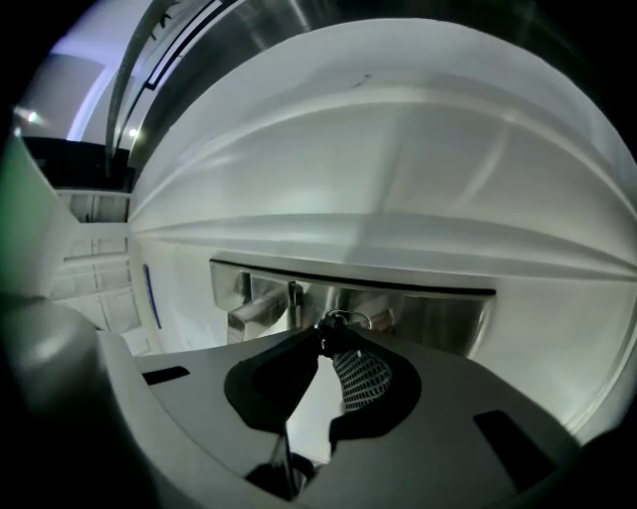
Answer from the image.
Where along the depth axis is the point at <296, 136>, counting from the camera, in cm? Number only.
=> 8.0
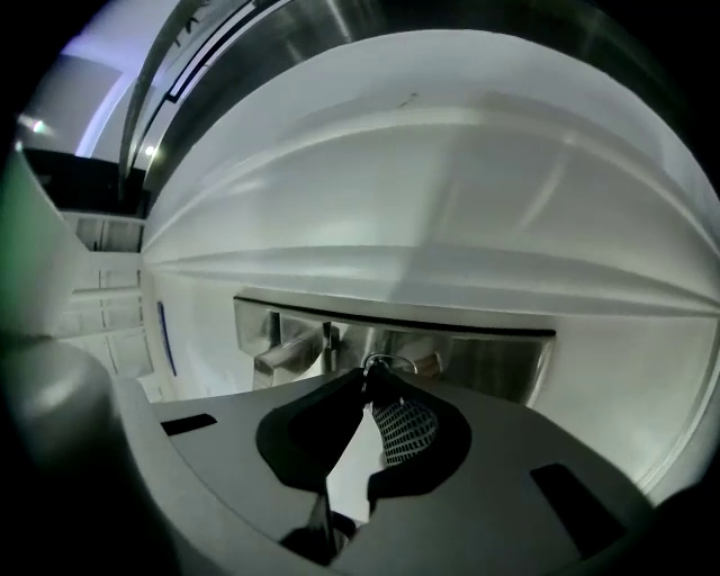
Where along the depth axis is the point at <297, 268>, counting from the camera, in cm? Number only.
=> 10.7
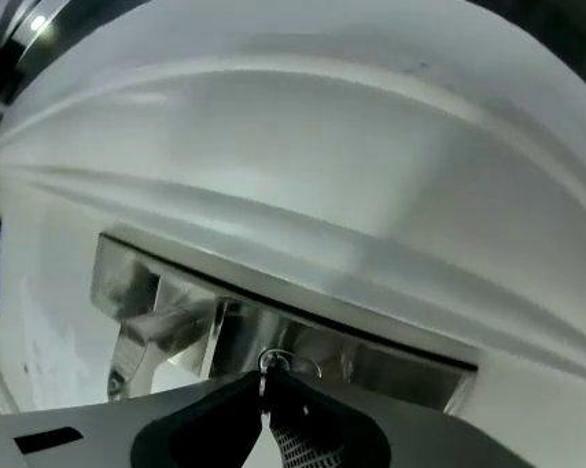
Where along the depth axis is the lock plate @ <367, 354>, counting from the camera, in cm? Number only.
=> 11.3
